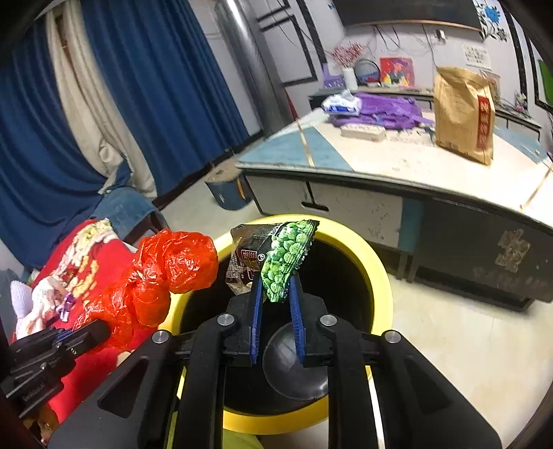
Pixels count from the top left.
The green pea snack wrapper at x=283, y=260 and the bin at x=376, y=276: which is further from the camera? the bin
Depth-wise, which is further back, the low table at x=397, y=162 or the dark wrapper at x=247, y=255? the low table
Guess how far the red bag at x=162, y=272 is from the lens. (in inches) 5.4 inches
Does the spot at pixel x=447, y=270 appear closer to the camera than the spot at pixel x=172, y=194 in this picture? yes
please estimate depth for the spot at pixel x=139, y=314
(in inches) 5.0 inches
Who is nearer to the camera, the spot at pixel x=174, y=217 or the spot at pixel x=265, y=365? the spot at pixel x=265, y=365
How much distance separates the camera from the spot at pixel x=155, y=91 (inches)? 54.5 inches
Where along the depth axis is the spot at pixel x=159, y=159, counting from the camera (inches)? 65.4 inches
